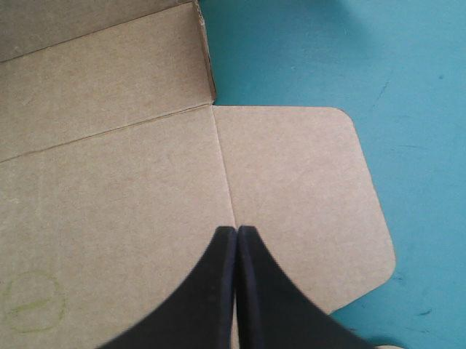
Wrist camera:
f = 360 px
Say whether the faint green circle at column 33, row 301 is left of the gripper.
Yes

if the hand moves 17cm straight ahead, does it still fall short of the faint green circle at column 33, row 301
No

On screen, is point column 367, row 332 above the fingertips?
No

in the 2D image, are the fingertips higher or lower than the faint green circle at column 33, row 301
Higher

